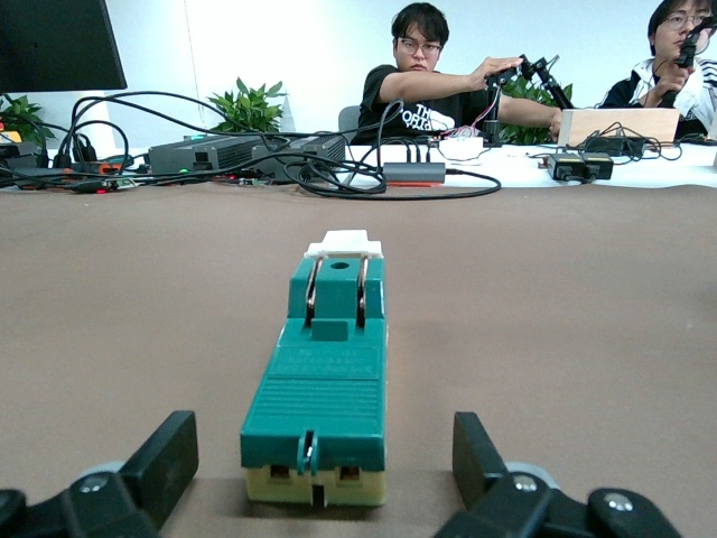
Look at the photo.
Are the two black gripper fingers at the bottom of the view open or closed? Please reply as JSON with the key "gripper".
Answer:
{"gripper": "open"}
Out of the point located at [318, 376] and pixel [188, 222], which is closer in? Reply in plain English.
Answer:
The point located at [318, 376] is closer.
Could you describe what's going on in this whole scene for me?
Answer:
A teal device with a white top and a cream base sits on a brown surface, between two black gripper fingers. Behind it is a white table crowded with black cables and electronic boxes, where two people in glasses are sitting and handling black equipment. There are green plants and a pale wall in the background, and part of a dark monitor shows at the upper left.
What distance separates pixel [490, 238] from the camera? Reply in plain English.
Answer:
Approximately 15.7 inches.
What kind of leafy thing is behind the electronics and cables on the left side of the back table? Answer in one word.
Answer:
Plant
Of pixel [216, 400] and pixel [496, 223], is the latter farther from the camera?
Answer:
Yep.
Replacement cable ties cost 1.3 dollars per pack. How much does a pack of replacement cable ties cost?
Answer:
A pack of replacement cable ties costs 1.3 dollars.
